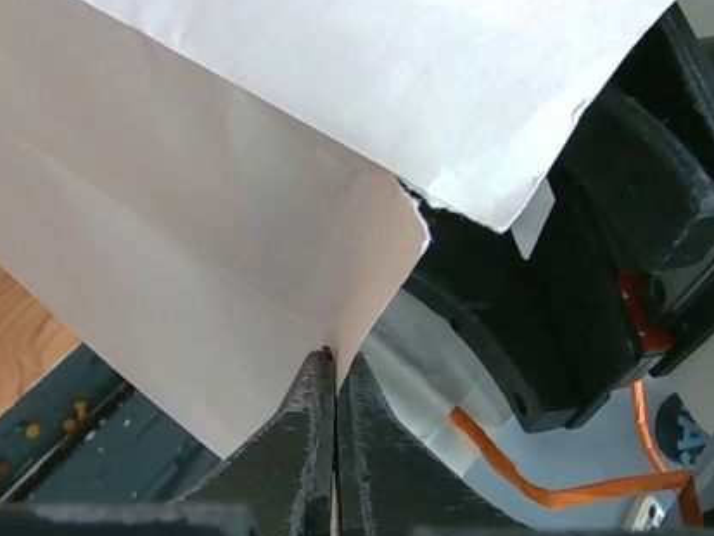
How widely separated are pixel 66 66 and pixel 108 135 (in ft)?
0.048

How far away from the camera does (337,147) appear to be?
0.108m

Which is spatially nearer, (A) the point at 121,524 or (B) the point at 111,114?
(A) the point at 121,524

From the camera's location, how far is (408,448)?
0.094 m

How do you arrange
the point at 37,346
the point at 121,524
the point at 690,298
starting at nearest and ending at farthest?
the point at 121,524 < the point at 690,298 < the point at 37,346

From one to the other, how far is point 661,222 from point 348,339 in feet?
0.189

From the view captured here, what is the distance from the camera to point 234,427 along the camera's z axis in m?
0.186

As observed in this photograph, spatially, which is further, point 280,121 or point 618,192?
point 618,192

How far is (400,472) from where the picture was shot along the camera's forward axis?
0.085 meters

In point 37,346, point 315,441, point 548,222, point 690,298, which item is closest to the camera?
point 315,441

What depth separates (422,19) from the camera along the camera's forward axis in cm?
11.4

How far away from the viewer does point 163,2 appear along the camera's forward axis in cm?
12.1

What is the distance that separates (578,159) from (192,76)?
7.3cm

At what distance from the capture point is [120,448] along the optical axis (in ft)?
1.150

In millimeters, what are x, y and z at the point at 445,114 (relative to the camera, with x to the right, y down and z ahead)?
(13, -22, 108)

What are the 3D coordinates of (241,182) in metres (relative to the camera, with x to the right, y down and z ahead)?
(-0.020, -0.015, 0.128)

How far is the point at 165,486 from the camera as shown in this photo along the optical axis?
1.199 ft

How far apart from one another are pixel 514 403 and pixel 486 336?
0.023 metres

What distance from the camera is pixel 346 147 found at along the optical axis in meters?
0.107

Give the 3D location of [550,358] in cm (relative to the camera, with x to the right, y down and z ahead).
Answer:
(5.5, 2.6, 21.4)

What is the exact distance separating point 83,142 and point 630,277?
130mm

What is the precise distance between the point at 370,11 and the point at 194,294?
0.250ft

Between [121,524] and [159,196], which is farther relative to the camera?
[159,196]
